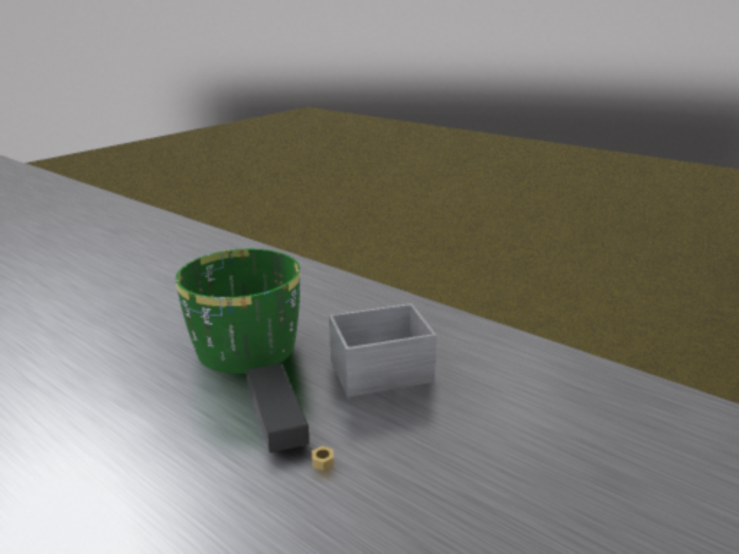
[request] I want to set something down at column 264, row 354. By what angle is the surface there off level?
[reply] 80°
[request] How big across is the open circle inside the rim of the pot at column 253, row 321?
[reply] 4.4 inches
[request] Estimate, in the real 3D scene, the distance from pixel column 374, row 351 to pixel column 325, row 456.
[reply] 4.1 inches
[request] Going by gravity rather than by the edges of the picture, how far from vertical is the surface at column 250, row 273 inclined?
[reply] 5°
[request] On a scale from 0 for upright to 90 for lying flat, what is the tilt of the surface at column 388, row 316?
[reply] 1°
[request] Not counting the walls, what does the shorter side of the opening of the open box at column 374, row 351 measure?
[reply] 2.4 inches
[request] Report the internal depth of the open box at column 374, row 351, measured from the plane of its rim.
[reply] 1.9 inches
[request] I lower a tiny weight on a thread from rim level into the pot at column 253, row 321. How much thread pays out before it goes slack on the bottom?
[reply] 3.0 inches
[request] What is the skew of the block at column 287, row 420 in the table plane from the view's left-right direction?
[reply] 70°
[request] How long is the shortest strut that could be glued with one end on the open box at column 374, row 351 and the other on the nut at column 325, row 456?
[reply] 3.1 inches
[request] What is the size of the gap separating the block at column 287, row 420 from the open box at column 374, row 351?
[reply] 1.9 inches
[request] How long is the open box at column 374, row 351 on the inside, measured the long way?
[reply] 3.1 inches
